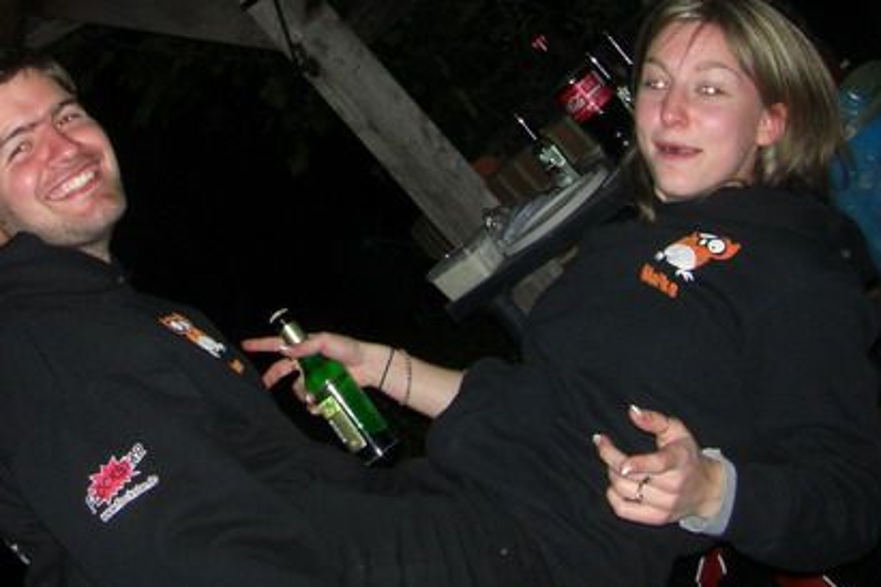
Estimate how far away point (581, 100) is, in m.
3.346
